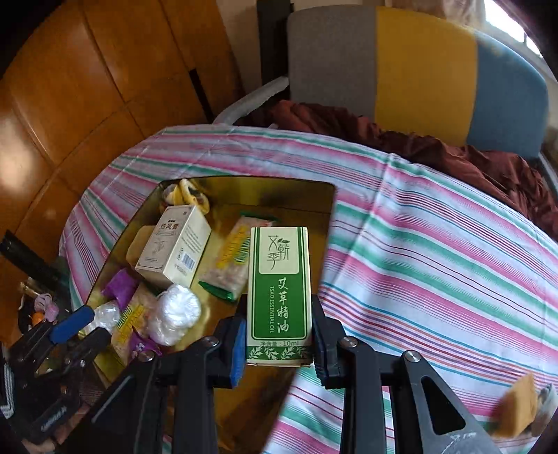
Query: Could a parallel gripper set to 7 centimetres close around the upright green box at (279, 290)?
a) Yes b) No
Result: a
Query: Which one's nearer, the upright green box at (279, 290) or the gold tray at (314, 195)?
a) the gold tray b) the upright green box
Result: b
Query: dist the gold tray at (314, 195) to the upright green box at (279, 290)?
a) 8.3 centimetres b) 15.5 centimetres c) 4.4 centimetres
Result: b
